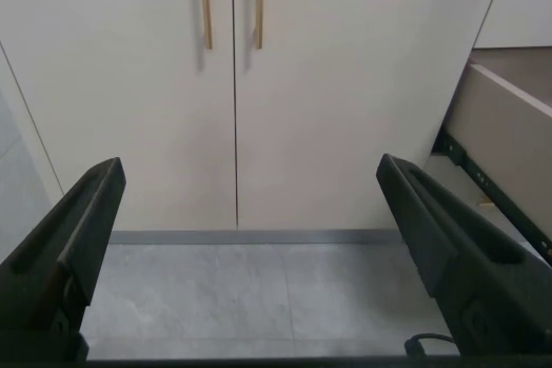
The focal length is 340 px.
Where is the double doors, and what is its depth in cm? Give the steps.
Location: (334, 104)
Edges: (30, 109), (446, 109)
Size in pixels = 446 − 30 = 416 px
Physical size ≈ 77.0 cm
Depth = focal length × physical size ÷ size in pixels = 340 × 77.0 ÷ 416 = 62.9 cm
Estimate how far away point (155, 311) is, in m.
0.79
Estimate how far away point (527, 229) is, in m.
0.47
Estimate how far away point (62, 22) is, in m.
0.54
